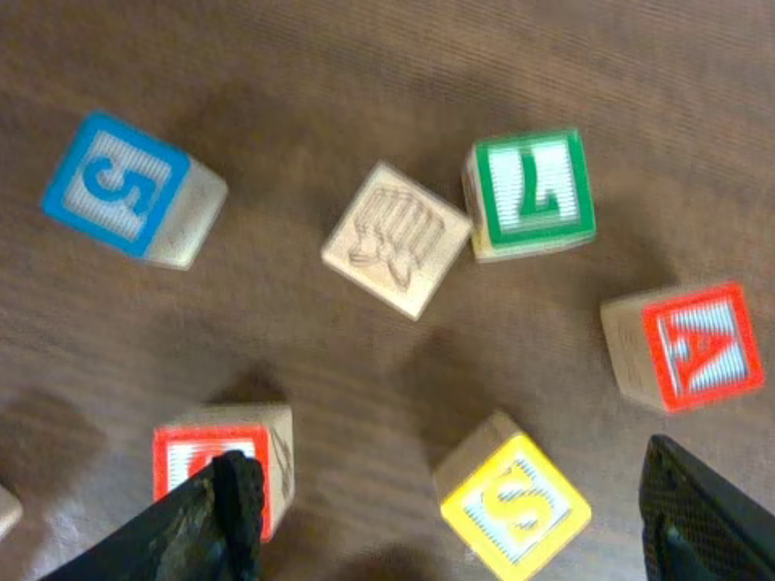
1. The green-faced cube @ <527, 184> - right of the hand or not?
Yep
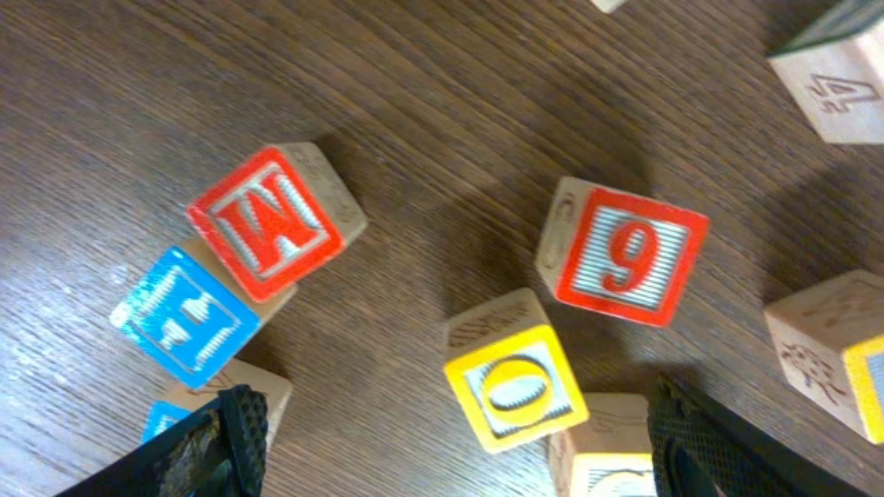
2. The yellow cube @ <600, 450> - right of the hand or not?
Yep
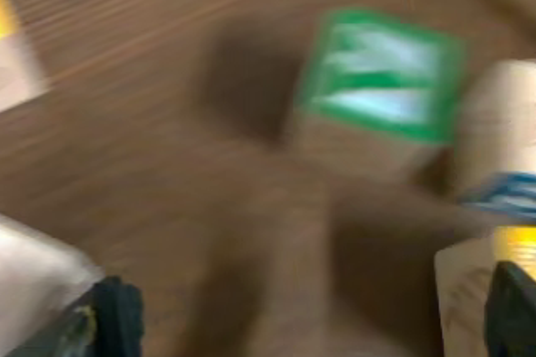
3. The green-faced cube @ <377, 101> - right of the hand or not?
Yep
